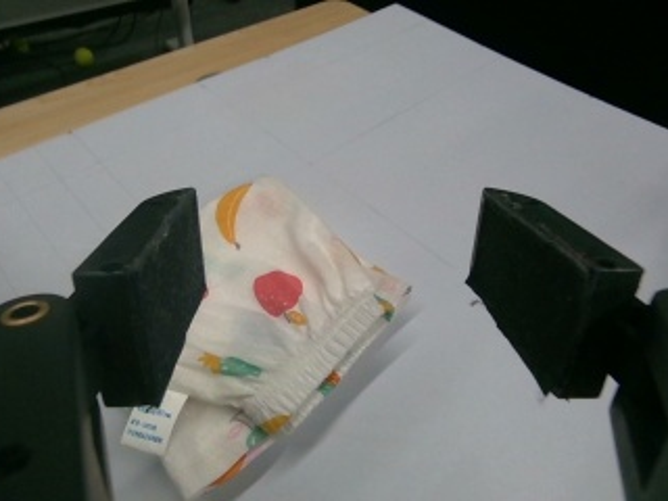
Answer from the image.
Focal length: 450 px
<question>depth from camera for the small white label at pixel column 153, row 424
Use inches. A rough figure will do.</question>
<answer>Roughly 7 in.</answer>
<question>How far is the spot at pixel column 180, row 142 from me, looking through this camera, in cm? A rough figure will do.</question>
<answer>Roughly 35 cm.</answer>
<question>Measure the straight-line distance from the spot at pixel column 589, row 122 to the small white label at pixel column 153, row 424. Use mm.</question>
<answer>roughly 427 mm</answer>
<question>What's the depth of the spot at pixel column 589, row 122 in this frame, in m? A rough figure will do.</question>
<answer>About 0.42 m from the camera.</answer>
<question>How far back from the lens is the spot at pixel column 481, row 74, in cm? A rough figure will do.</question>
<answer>Its depth is about 46 cm.</answer>
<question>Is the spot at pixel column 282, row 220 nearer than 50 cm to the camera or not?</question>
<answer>Yes.</answer>
